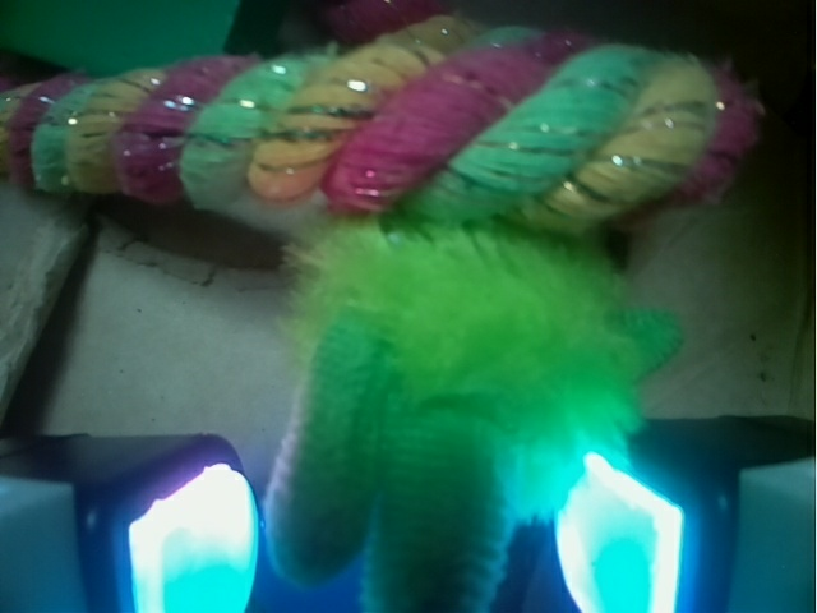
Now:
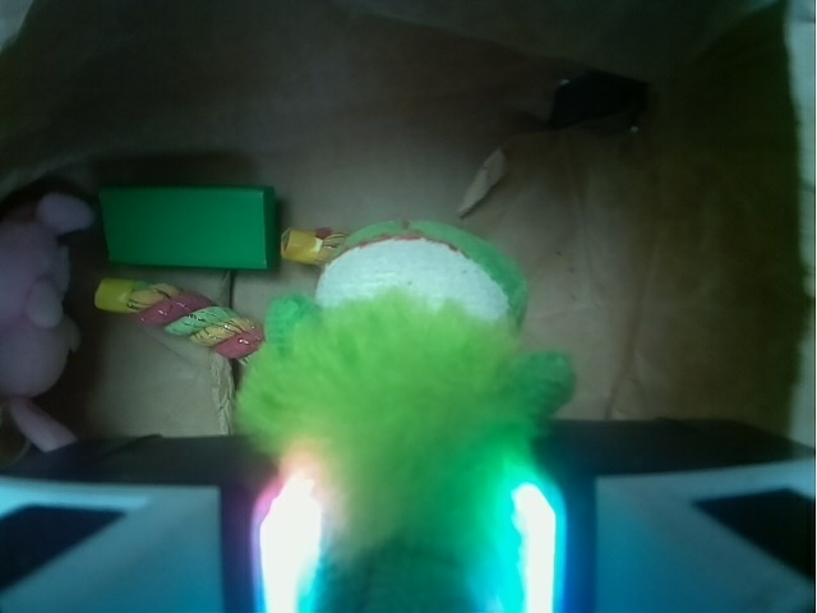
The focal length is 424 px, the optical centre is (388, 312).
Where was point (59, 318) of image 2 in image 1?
out of view
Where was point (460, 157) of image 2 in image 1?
hidden
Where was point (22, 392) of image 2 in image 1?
out of view
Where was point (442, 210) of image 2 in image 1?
hidden
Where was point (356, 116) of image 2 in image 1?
out of view
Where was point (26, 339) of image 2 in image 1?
out of view
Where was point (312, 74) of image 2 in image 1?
out of view
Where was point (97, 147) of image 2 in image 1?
out of view
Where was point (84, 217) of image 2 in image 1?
out of view
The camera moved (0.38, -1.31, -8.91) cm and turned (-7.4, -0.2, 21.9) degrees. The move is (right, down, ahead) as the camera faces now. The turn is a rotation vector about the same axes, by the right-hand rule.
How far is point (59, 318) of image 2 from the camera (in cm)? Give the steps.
Match in image 1: out of view, so can't triangulate
Estimated depth ≈ 13.8 cm
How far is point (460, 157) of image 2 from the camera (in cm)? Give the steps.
Match in image 1: hidden, so can't triangulate
Estimated depth ≈ 16.5 cm
